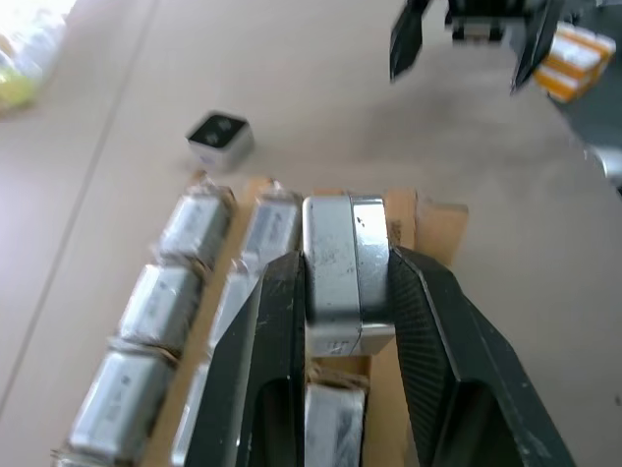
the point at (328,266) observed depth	3.7 in
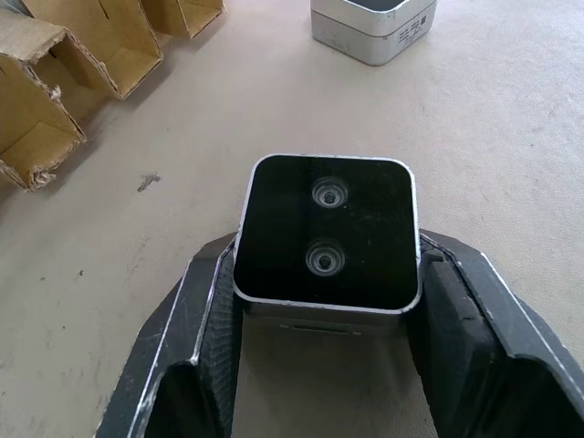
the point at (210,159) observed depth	5.0 in
